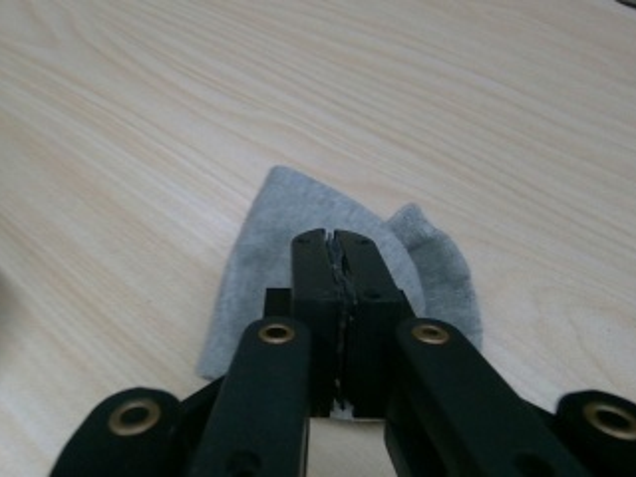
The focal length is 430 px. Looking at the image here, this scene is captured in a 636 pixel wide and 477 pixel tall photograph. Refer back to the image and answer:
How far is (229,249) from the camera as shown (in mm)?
173

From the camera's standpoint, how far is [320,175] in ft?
0.645

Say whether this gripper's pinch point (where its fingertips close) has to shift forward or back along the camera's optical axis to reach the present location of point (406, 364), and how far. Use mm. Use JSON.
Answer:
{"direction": "back", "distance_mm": 49}

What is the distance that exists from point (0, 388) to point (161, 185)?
9.7 centimetres

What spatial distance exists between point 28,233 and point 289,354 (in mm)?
161

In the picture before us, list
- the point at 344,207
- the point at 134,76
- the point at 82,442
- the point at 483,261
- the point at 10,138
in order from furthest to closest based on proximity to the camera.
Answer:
1. the point at 134,76
2. the point at 10,138
3. the point at 483,261
4. the point at 344,207
5. the point at 82,442

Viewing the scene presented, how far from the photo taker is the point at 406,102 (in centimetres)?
22.7

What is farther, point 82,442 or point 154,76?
point 154,76

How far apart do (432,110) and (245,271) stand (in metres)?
0.147

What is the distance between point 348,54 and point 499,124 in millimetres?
91

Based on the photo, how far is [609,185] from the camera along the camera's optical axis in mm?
204

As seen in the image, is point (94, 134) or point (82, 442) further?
point (94, 134)

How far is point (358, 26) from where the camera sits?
0.857 feet

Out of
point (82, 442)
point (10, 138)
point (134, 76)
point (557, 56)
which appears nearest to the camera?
point (82, 442)

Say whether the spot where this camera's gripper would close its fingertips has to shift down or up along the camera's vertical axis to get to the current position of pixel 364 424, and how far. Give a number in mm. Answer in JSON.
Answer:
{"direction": "down", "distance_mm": 54}

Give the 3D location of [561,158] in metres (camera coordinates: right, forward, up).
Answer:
(0.115, 0.212, 0.038)

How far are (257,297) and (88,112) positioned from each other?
15.3 centimetres

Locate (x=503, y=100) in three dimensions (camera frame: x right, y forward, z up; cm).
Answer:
(9.7, 23.2, 7.2)

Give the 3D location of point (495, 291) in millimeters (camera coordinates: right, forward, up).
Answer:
(68, 171, -20)

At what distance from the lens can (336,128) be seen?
214 mm

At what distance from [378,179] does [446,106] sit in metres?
0.064

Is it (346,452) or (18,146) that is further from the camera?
(18,146)

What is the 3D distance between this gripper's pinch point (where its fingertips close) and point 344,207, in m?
0.024

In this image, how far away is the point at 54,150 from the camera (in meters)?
0.196

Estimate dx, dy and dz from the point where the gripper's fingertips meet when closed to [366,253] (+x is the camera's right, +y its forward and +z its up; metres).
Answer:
(0.008, -0.026, 0.003)

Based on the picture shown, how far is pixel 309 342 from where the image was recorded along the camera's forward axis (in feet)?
0.210

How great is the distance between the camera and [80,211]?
178 millimetres
